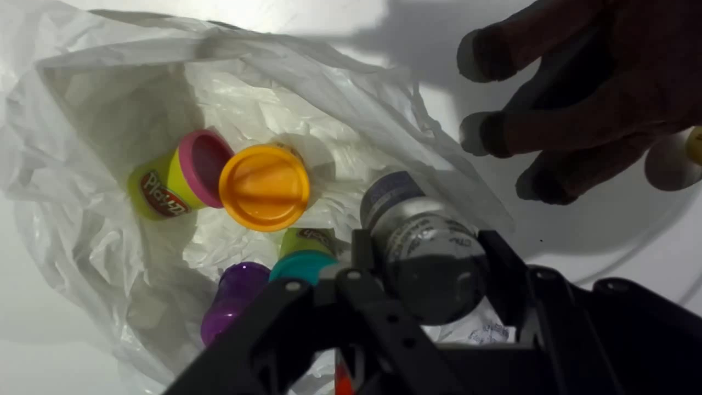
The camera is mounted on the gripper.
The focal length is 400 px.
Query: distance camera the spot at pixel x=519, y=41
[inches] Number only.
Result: 9.1
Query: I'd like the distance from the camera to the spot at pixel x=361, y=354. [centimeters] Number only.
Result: 10.2
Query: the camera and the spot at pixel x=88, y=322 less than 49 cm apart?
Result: Yes.
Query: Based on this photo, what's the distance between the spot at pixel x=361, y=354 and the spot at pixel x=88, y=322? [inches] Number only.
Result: 12.9
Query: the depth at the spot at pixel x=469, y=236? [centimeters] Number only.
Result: 14.0
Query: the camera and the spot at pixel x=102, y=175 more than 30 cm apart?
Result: No.
